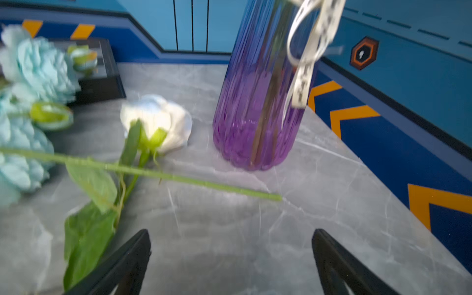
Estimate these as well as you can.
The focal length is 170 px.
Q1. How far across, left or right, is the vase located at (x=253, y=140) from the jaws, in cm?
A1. About 2 cm to the right, I think.

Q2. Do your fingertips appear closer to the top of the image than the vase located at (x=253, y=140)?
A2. No.

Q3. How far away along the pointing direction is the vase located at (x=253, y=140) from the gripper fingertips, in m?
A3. 0.10 m.

